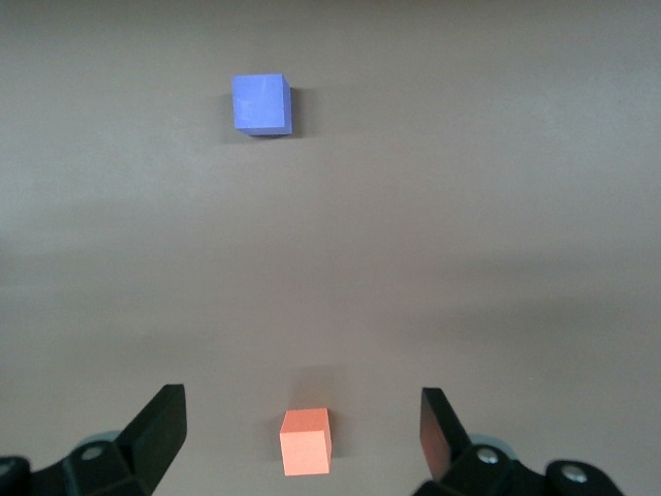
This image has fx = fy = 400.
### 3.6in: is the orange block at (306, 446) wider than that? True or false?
false

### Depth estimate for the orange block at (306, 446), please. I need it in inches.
Relative to the camera, the orange block at (306, 446) sits at a depth of 20.7in.

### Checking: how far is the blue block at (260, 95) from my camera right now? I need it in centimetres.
Along the camera's viewing axis, the blue block at (260, 95) is 46.2cm out.

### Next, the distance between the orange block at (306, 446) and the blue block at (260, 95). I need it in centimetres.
The 3D distance between the orange block at (306, 446) and the blue block at (260, 95) comes to 44.6cm.

